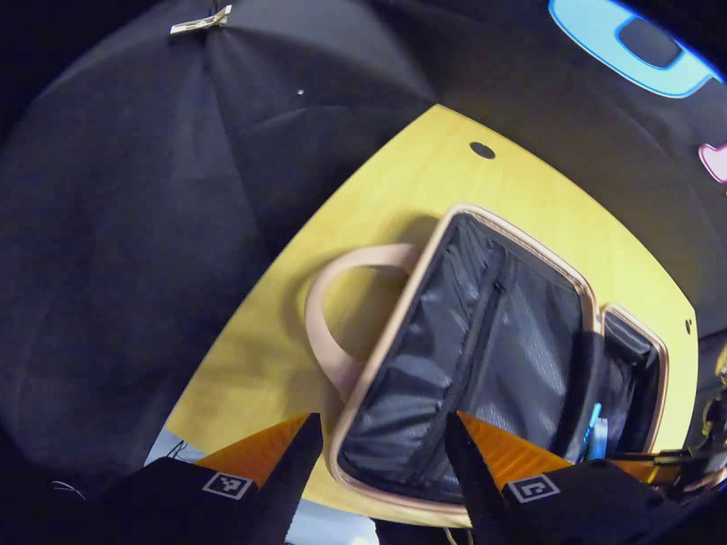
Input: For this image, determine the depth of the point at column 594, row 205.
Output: 48.6 centimeters.
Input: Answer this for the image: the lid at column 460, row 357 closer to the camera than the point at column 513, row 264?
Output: Yes.
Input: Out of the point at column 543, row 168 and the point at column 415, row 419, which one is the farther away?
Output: The point at column 543, row 168.
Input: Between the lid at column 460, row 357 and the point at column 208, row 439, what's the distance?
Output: 24.1 centimeters.
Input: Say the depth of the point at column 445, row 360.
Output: 22.2 centimeters.
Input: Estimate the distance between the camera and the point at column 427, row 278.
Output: 24.2 centimeters.
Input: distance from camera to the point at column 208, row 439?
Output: 18.0 centimeters.
